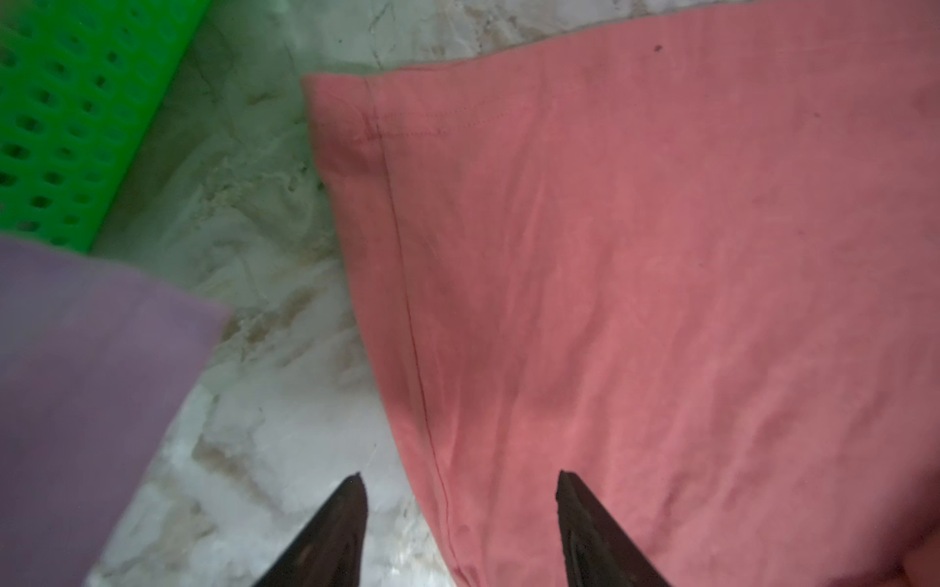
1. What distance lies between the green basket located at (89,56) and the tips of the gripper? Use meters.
0.158 m
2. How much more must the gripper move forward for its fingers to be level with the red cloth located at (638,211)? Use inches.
3.1 in
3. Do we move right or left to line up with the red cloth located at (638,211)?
right
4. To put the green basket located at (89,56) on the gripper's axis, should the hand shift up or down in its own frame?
up
